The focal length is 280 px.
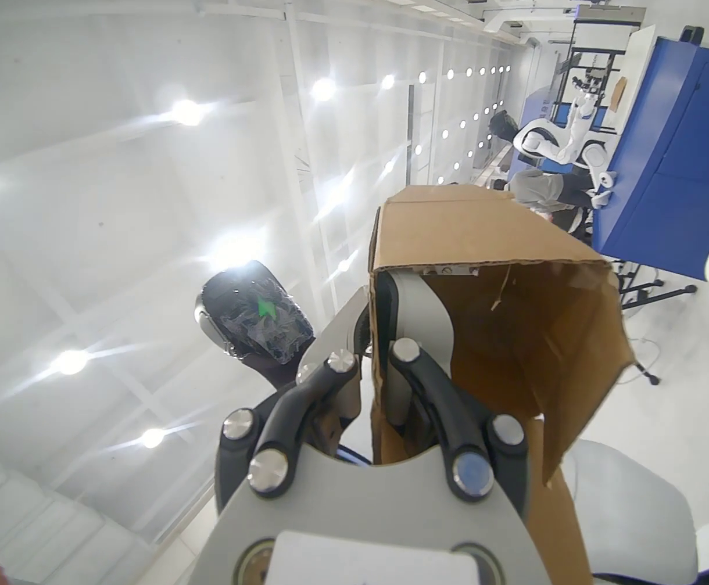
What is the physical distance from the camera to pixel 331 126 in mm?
3850

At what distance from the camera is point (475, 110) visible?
6.423m

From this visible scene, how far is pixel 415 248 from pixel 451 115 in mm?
7341

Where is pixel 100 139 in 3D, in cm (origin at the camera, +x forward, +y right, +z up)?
(217.5, -216.3, 129.2)

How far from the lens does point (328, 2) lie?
126.77 inches

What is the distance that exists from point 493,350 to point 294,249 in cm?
391.3

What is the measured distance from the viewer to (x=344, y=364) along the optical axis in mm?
86

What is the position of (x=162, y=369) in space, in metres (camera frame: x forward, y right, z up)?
(3.116, -2.156, -0.863)

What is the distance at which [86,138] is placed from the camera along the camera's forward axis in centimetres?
210.5

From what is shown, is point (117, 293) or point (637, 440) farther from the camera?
point (117, 293)

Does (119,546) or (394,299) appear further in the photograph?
(119,546)

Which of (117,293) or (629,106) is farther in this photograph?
(117,293)

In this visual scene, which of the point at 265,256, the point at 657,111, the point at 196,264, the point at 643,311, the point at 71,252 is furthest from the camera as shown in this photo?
the point at 265,256

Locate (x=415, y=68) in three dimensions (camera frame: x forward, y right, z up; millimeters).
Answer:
(4664, 1128, 4072)

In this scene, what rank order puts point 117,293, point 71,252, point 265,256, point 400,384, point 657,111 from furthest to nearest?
point 265,256 > point 117,293 > point 71,252 > point 657,111 > point 400,384

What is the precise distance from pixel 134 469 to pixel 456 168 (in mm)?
8080

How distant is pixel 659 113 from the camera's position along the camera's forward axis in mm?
655

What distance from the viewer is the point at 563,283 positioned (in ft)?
0.392

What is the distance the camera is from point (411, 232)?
0.124 metres

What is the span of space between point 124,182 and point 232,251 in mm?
1232

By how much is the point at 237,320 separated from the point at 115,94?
300.9 cm

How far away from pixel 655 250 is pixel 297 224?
359.2cm

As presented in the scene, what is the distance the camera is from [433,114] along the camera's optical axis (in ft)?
17.621
